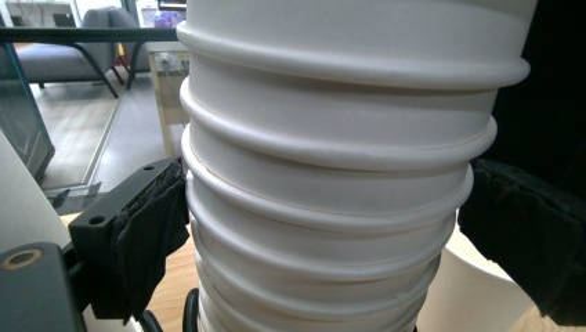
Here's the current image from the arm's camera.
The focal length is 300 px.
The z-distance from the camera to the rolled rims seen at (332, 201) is 5 centimetres.
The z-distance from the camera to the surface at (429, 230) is 6 centimetres.
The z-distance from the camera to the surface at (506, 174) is 8 centimetres.
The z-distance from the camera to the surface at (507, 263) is 8 centimetres.
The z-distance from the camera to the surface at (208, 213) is 7 centimetres.
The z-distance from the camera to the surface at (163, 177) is 8 centimetres.
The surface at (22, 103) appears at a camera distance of 147 centimetres.
